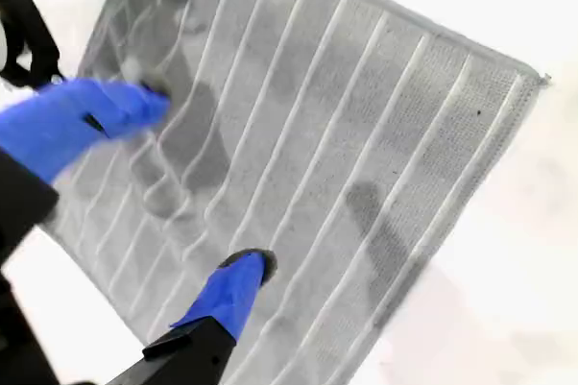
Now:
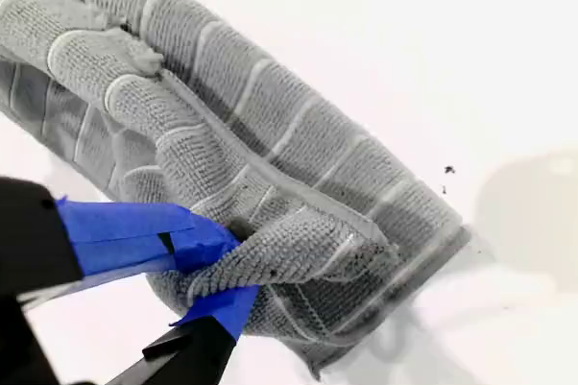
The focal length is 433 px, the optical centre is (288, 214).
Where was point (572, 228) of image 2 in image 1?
[456, 371]
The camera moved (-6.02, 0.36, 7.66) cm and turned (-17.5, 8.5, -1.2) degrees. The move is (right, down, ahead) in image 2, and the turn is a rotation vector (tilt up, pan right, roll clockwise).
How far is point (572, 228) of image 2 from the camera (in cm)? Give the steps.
Match in image 1: (456, 371)
Lens distortion: small
With the camera's turn undone = (456, 371) rotated by (17.5, -8.5, 1.2) degrees = (376, 231)
Disparity in x = 376 - 572 = -196 px
Pixels from centre = 376 - 288 = 88 px
Depth = (focal length * move right - pixels from centre * move ahead) / disparity = (433 * (-6.02) - 88 * 7.66) / (-196) = (-2606.66 - 674.08) / (-196) = -3280.74 / (-196) = 16.7 cm
